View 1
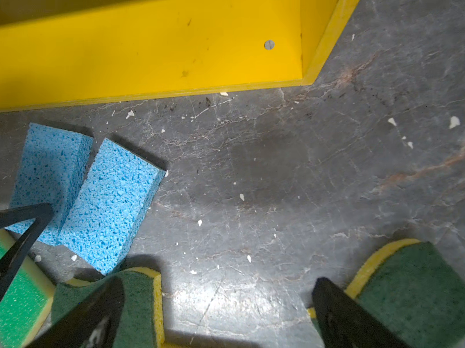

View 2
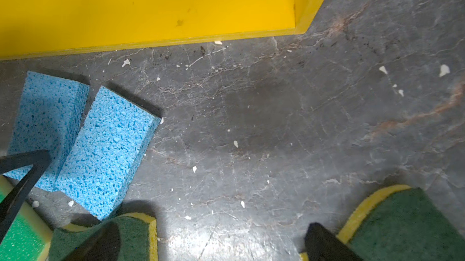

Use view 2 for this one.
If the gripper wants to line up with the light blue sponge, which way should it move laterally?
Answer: Left
